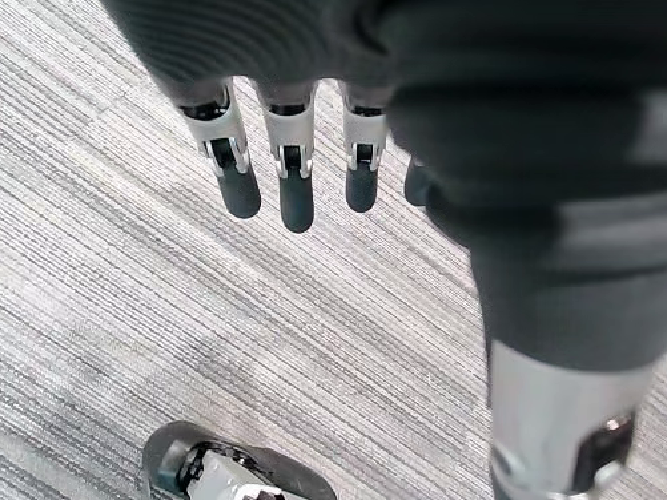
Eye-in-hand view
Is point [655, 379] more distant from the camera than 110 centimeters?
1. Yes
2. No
2.
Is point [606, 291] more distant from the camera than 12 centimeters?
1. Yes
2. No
2.
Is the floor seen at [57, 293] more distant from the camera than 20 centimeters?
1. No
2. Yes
2.
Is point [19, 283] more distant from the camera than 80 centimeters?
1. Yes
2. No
2.
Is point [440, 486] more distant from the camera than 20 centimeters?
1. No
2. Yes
2.
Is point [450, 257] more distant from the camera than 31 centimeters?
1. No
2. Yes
2.
